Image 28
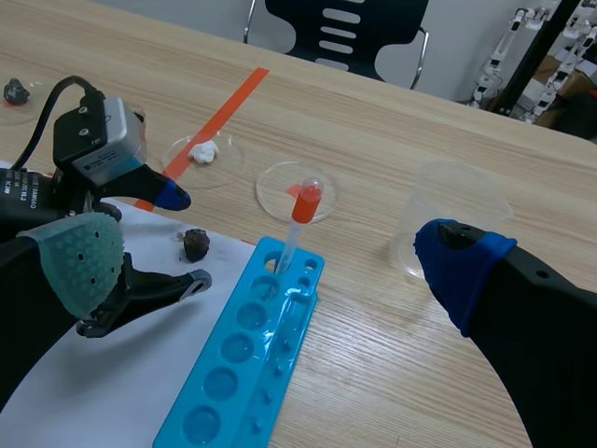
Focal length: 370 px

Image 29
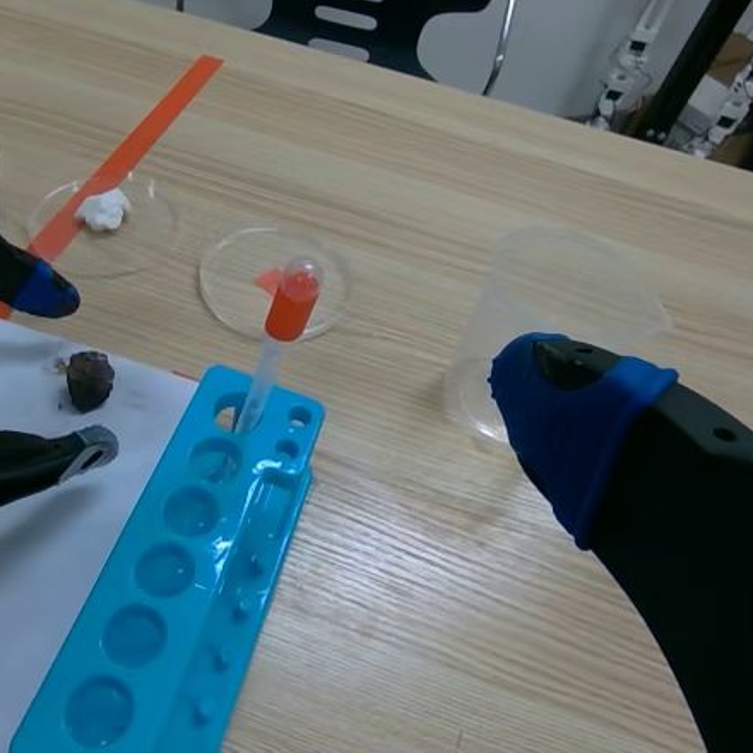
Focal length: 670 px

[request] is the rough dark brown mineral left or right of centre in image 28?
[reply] Left
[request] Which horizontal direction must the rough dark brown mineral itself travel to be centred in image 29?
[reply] Right
